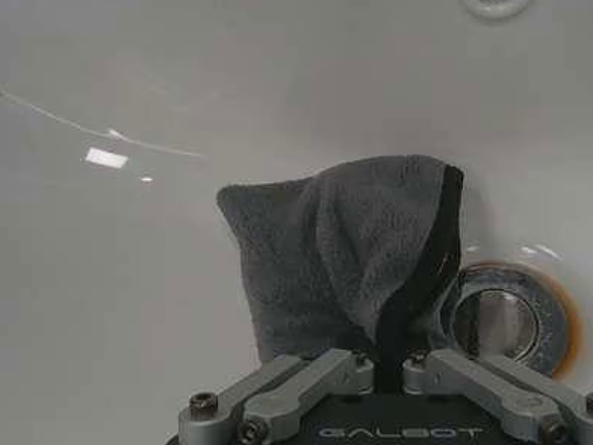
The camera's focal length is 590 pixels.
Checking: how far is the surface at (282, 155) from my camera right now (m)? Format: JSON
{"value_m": 0.301}
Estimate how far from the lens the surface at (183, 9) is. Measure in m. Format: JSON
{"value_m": 0.251}
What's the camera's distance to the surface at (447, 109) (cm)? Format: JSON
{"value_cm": 26.3}
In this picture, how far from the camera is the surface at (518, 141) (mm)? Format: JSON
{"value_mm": 260}
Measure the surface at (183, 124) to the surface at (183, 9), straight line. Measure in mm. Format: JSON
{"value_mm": 63}
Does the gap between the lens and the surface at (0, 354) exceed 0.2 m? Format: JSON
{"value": true}
